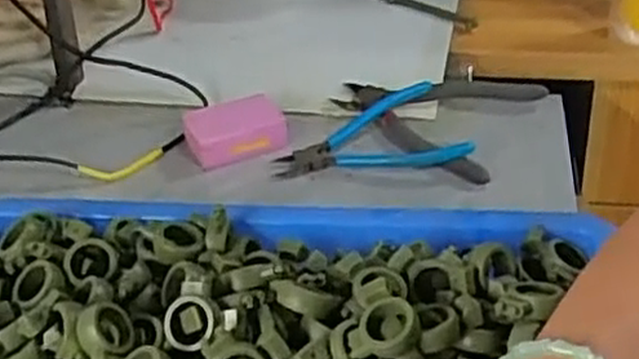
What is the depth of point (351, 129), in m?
0.670
